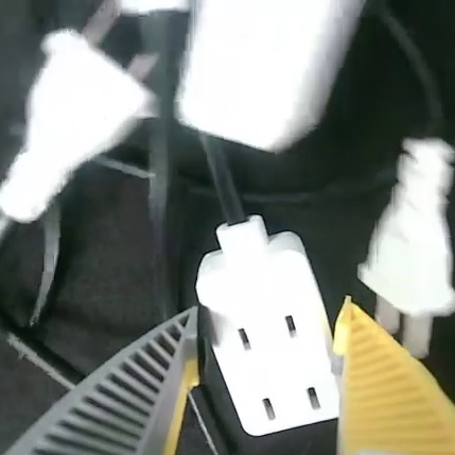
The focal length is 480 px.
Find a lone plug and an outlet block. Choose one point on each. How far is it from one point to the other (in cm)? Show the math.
Lone plug: at (416, 255), depth ≈ 11.2 cm
Outlet block: at (267, 361), depth ≈ 12.4 cm
Offset across the image ≈ 4.3 cm
Depth offset = 12.4 - 11.2 = 1.2 cm
Straight-line distance = √(offset across the image² + depth offset²) = √(4.3² + 1.2²) = 4.5 cm
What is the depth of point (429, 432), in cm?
8.7
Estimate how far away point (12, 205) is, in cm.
10.9
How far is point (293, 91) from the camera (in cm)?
9.0
